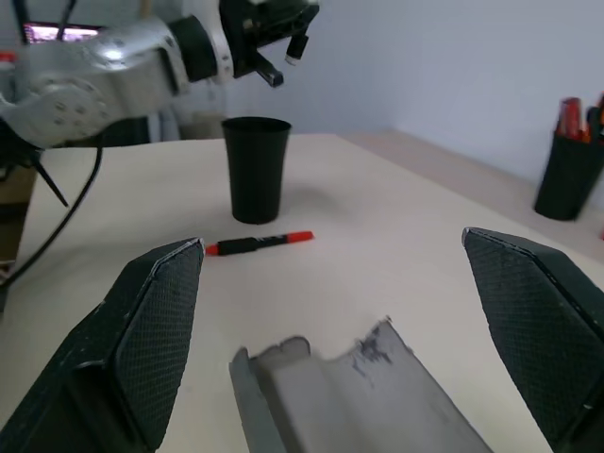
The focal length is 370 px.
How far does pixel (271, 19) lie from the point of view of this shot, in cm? 31.0 cm
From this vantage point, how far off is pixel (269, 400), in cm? 24.3 cm
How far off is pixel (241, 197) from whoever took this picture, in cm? 44.6 cm
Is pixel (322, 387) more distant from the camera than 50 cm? no
